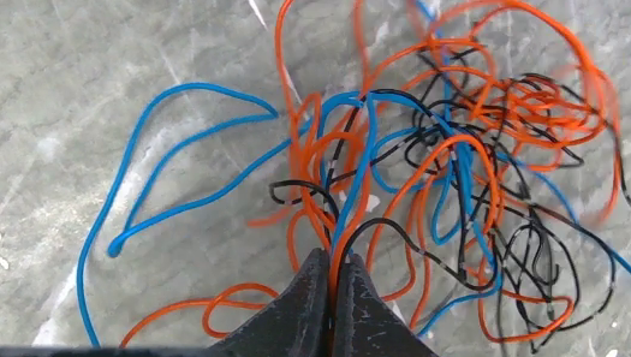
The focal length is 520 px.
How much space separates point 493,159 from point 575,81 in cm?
5.6

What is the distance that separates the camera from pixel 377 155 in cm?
20.0

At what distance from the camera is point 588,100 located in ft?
0.731

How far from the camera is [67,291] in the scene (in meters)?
0.178

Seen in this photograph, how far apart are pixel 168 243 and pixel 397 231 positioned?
8.5 cm

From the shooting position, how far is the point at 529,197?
0.217 metres

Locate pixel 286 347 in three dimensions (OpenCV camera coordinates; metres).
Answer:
(-0.004, 0.026, 0.080)

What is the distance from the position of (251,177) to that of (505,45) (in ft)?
0.388

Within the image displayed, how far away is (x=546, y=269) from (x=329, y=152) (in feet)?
0.367

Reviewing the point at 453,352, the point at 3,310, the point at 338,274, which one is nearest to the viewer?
the point at 338,274

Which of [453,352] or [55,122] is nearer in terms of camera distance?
[55,122]

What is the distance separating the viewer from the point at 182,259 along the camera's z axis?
186 mm

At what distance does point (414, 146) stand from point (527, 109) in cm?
5.2

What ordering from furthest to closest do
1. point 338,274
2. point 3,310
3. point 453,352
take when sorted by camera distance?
point 453,352 > point 3,310 > point 338,274

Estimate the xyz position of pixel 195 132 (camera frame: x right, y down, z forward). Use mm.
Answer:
(-41, -16, 186)

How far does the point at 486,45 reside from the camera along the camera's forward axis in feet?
0.691

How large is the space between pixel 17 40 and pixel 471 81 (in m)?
0.161

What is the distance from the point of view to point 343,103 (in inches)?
7.63

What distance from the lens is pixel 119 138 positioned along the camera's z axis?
0.180 metres

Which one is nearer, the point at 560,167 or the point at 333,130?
the point at 333,130

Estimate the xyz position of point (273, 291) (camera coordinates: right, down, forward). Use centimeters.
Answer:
(-1.5, 4.2, 19.3)

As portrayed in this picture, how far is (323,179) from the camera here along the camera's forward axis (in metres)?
0.191

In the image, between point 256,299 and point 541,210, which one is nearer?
point 256,299
